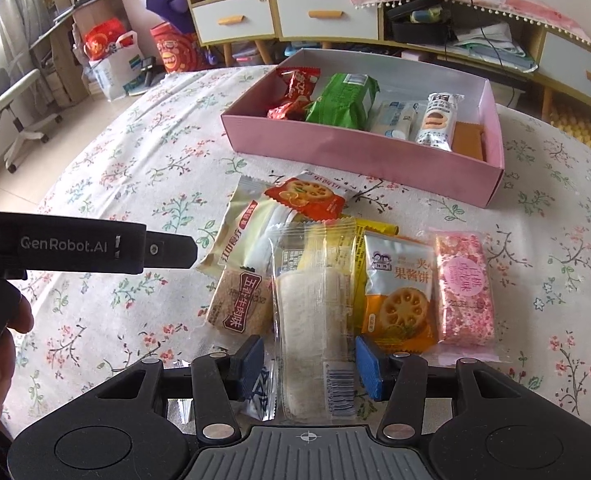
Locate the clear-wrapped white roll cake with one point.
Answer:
(309, 309)

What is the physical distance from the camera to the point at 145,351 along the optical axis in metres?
0.180

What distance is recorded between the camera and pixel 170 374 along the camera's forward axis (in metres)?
0.079

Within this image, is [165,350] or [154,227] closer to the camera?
[165,350]

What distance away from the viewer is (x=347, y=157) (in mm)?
249

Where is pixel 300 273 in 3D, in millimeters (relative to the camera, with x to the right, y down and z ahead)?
(2, 17, 160)

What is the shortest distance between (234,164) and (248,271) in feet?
0.463

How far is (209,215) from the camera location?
0.822ft

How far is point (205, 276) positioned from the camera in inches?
8.40

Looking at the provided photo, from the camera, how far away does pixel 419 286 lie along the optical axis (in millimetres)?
167

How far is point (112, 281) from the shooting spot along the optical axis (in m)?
0.225

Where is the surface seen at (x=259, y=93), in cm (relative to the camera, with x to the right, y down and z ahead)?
(-4.0, -15.9, 30.7)

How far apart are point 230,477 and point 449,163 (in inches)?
9.12

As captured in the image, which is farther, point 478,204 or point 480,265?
point 478,204

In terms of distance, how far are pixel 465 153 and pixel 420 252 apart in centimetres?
13.6

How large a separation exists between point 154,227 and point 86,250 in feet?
0.541

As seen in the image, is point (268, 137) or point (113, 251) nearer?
point (113, 251)

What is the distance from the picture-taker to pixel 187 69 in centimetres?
129.2
